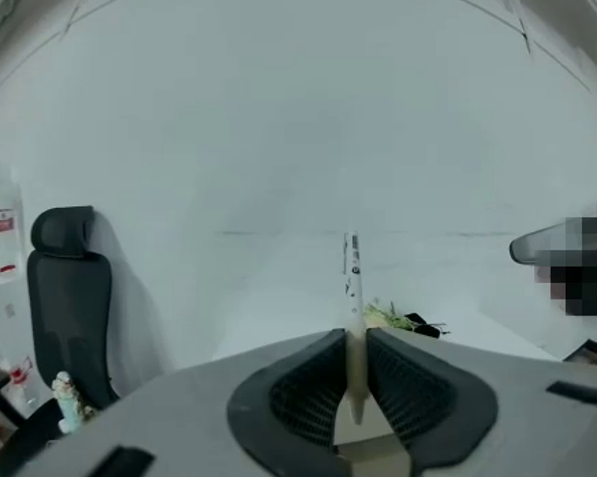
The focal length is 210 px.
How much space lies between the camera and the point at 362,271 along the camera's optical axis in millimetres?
594

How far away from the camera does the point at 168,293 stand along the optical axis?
0.641 metres

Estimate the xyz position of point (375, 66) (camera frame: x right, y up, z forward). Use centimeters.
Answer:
(21.4, 55.3, 50.2)

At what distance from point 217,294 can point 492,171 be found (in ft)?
3.395

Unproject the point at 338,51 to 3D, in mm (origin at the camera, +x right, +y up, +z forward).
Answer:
(92, 594, 505)

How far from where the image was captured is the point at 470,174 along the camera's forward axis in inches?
20.68

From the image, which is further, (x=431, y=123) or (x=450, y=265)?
(x=450, y=265)

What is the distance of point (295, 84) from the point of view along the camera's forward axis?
0.532 metres

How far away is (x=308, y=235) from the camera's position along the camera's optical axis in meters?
0.589

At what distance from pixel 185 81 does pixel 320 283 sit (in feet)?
2.529

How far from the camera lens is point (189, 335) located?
65.5 cm

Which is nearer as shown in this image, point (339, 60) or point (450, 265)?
point (339, 60)

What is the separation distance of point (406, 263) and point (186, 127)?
2.617ft

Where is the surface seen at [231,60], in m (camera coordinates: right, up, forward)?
(-0.242, 0.546, 0.533)

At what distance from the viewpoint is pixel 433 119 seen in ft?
1.676

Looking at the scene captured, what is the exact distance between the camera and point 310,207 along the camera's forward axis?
0.579 m

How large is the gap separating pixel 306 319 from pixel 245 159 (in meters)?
0.504

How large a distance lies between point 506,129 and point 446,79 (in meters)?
0.329

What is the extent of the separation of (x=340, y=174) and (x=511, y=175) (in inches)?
27.54

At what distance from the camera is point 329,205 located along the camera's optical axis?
575mm
